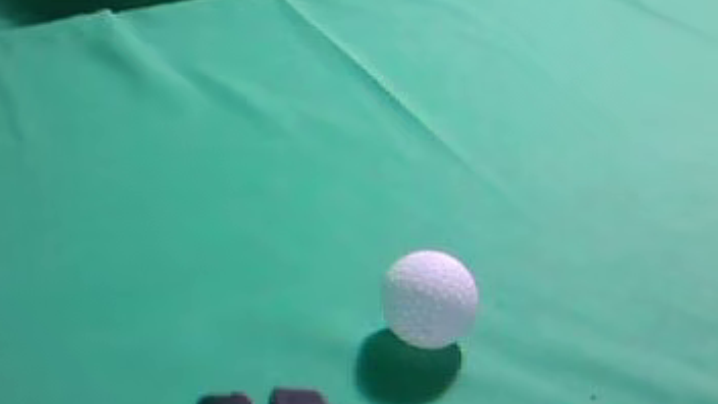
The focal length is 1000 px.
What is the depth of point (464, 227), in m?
0.495
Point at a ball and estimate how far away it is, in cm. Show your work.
Pixel: (431, 290)
Opposite edges: (431, 251), (431, 347)
Size in pixels = 347 - 251 = 96 px
True size ≈ 3.9 cm
Distance from the camera = focal length × true size / size in pixels = 1000 × 3.9 / 96 = 40.6 cm
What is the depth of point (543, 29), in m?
0.687
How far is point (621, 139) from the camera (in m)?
0.560
